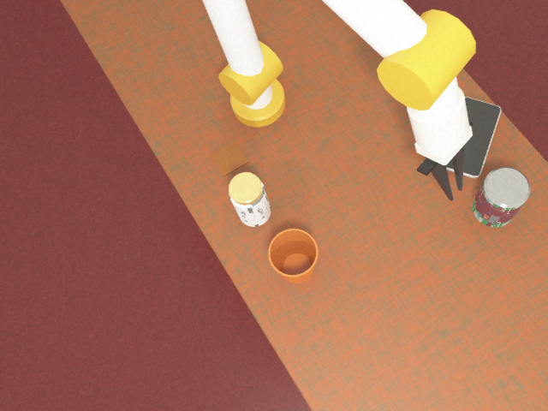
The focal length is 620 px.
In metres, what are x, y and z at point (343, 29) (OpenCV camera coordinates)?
(0.145, -0.366, 1.293)

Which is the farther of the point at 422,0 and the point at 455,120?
the point at 422,0

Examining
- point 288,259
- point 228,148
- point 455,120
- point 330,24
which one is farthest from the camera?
point 330,24

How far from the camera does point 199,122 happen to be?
1253 millimetres

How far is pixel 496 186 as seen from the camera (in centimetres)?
102.6

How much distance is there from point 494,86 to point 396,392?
154.1 cm

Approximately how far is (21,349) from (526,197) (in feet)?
5.70

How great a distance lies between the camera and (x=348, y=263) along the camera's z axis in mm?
1121

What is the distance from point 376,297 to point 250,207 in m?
0.27

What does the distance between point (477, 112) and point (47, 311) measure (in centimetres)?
159.8

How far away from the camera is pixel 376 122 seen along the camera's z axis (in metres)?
1.21

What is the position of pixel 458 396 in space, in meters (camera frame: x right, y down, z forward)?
(0.304, 0.314, 1.024)

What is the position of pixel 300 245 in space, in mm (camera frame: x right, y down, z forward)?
(48, 70, 1097)

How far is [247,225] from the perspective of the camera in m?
1.17

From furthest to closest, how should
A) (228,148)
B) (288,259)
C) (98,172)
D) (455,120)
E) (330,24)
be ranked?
(98,172) > (330,24) > (228,148) > (288,259) > (455,120)

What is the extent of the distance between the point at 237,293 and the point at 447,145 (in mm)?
1363

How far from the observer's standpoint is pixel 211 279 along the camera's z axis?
83.13 inches

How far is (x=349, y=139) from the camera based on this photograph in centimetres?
120.5

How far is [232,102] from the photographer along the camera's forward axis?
1222 mm

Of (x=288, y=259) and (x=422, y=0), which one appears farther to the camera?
(x=422, y=0)

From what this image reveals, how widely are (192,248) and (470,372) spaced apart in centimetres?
128.5

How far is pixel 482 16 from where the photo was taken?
2.35 m

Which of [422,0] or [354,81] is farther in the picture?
[422,0]
